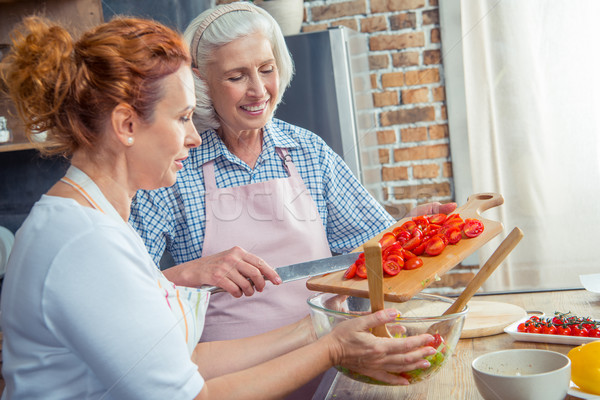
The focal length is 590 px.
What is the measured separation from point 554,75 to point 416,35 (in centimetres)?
50

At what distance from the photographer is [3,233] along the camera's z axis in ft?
6.77

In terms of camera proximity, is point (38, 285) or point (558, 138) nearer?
point (38, 285)

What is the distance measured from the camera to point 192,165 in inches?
46.3

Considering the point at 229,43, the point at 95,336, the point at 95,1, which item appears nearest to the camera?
the point at 95,336

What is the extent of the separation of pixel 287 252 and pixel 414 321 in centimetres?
49

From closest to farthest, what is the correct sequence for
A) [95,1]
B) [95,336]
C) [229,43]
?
[95,336], [229,43], [95,1]

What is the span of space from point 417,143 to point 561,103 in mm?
520

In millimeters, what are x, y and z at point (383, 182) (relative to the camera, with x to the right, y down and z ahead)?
(312, -65, 2199)

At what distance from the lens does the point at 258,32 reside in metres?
1.13

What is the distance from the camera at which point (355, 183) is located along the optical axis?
1257mm

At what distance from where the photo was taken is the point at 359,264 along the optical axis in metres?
0.86

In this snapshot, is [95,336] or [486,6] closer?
[95,336]

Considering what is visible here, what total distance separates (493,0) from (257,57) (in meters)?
1.27

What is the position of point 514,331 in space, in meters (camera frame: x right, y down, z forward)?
(0.31, 0.19, 0.85)

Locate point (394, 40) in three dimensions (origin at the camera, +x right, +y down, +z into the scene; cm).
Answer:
(34, -58, 213)

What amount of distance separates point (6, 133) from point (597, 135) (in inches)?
80.7

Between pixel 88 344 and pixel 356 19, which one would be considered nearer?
pixel 88 344

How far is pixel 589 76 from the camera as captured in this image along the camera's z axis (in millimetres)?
2070

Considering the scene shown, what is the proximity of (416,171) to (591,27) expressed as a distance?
30.3 inches

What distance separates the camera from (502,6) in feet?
6.71

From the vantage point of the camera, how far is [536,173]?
2.13 metres

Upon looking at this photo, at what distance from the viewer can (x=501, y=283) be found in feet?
7.45
